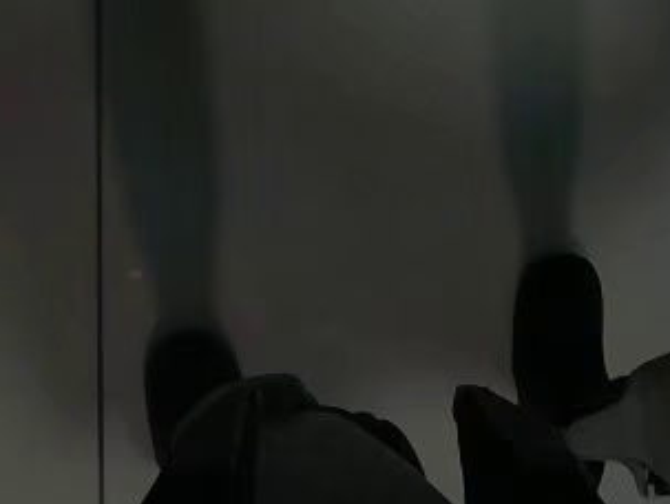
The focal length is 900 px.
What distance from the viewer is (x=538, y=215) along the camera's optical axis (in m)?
0.66

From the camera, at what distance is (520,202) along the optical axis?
651 millimetres

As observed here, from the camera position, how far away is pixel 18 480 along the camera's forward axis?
1.888 ft

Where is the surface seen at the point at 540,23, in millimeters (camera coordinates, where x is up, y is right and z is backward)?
(158, 143, -648)

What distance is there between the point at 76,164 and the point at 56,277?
73mm

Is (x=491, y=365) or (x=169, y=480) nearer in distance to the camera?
(x=169, y=480)

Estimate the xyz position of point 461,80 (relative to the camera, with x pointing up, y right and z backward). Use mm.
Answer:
(117, 86, -636)

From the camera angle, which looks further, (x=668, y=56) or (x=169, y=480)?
(x=668, y=56)

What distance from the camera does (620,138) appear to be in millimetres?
669

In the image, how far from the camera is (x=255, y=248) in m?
0.61

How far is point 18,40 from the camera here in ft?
1.85

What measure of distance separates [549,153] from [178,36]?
27.0cm

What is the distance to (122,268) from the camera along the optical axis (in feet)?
1.92

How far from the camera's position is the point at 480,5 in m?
0.64

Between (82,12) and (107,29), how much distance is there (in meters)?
0.02

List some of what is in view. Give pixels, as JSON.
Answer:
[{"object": "tiled floor", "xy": [323, 93]}]

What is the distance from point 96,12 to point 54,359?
0.727 ft
